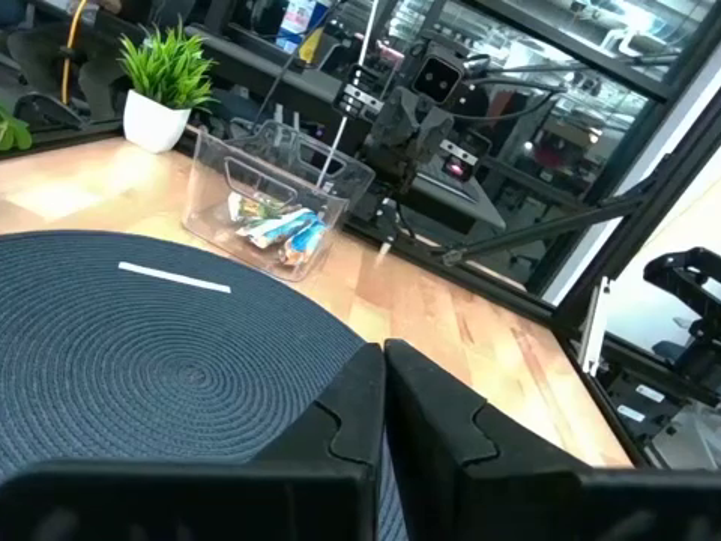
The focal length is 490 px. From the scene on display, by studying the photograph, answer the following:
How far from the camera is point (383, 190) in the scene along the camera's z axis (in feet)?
2.42

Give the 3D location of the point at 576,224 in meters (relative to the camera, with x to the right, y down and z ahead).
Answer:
(0.315, -0.067, 0.738)

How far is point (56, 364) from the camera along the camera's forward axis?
0.886ft

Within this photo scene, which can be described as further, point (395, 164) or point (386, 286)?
point (395, 164)

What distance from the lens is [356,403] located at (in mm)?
73

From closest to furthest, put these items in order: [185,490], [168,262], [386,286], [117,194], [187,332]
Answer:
[185,490]
[187,332]
[168,262]
[117,194]
[386,286]

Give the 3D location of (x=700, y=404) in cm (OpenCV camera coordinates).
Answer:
(54.6, 21.7, 81.9)

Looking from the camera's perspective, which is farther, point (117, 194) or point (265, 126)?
point (265, 126)

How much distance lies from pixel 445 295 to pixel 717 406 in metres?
0.50

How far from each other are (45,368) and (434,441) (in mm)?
277

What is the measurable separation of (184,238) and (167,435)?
27.2 centimetres

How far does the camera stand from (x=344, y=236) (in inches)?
29.00

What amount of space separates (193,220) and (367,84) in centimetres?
25.1

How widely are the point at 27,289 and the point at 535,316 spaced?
0.71m

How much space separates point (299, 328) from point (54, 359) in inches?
8.25

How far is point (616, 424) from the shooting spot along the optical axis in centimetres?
58.6

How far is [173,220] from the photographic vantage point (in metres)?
0.52

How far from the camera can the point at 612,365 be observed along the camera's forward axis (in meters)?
0.81

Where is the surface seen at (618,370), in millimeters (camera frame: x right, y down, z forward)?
(411, 160, 807)

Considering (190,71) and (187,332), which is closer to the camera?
(187,332)

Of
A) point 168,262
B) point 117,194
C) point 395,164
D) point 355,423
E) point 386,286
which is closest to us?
point 355,423

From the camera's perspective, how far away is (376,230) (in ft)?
2.49

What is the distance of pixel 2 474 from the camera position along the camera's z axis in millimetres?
202
